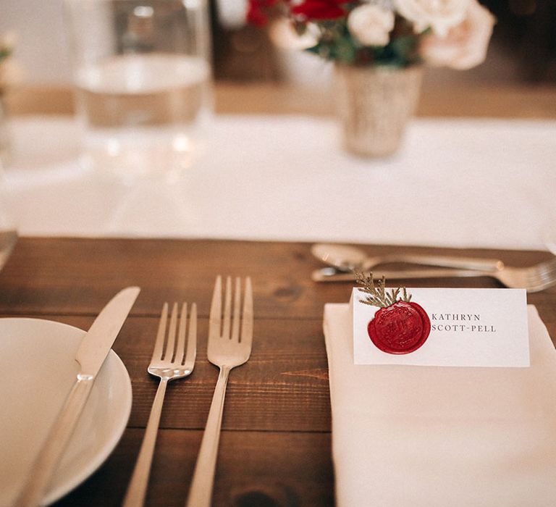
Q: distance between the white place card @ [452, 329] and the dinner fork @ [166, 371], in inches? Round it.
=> Approximately 6in
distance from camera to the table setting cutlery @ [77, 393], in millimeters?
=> Approximately 433mm
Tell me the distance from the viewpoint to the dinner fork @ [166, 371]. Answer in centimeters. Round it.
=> Approximately 48cm
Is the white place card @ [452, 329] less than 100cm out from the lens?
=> Yes
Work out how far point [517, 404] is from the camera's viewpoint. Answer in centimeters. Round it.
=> Approximately 45cm
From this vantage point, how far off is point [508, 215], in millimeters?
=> Approximately 683mm
